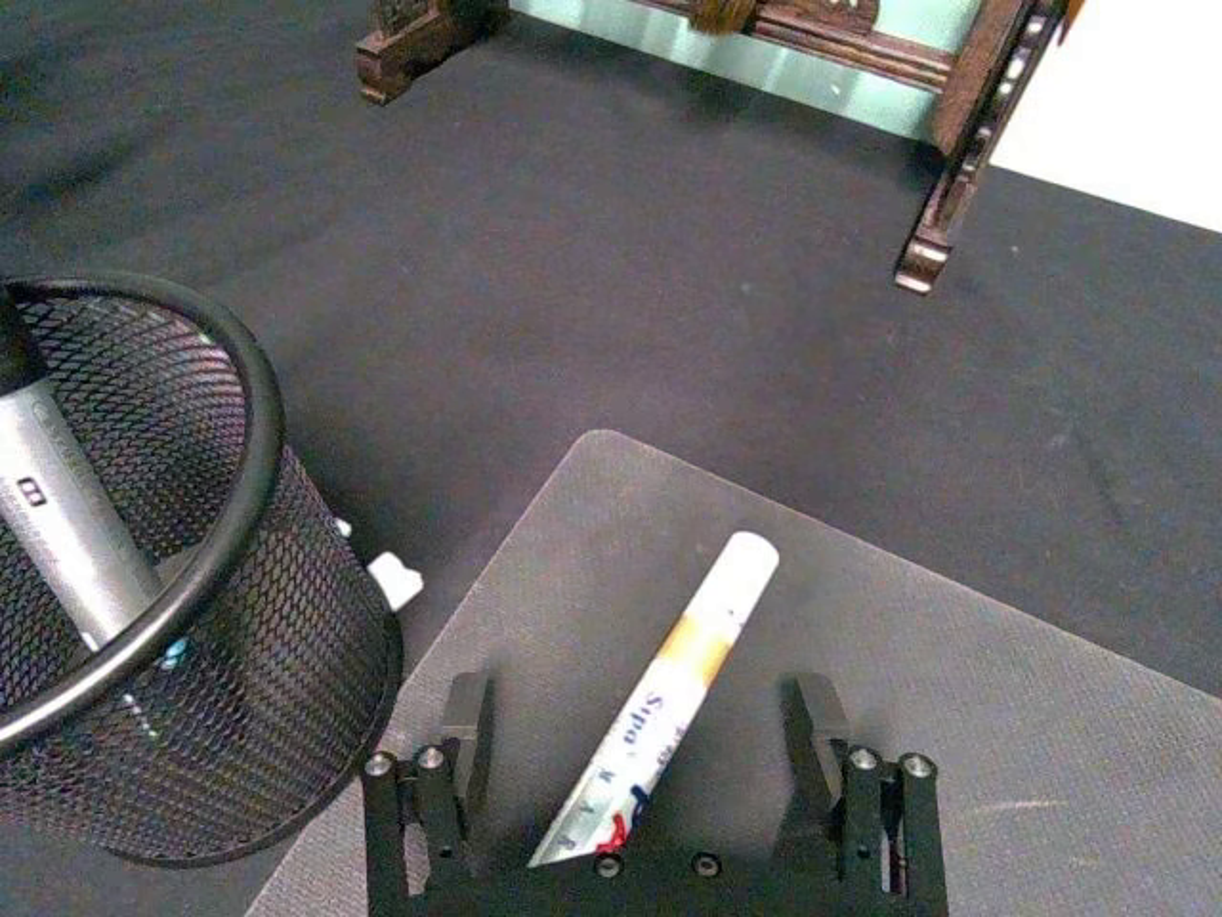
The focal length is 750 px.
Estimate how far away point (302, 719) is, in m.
0.145
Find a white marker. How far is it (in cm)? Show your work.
Position in the image: (608, 797)
Endpoints: (632, 693), (688, 727)
Span in the image = sqrt((688 - 632)**2 + (727 - 693)**2) = 66 px
Physical span ~ 1.5 cm
Distance = focal length * physical span / span in the image = 750 * 1.5 / 66 = 17.0 cm
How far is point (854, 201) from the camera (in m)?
0.309
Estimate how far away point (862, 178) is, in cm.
31.9
